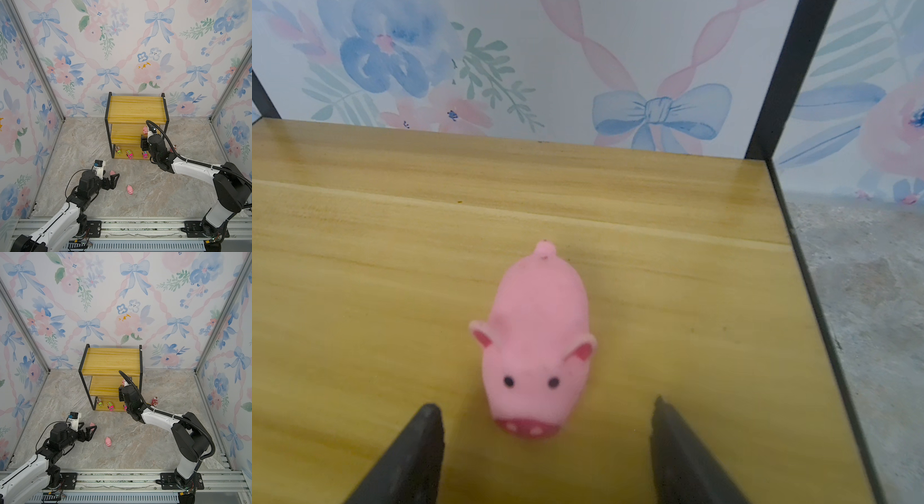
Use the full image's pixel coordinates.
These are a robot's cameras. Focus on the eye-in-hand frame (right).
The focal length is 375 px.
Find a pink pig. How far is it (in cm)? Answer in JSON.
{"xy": [538, 344], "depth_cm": 9.5}
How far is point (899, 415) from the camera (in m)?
0.26
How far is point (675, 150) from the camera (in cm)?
43.6
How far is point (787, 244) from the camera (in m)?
0.15
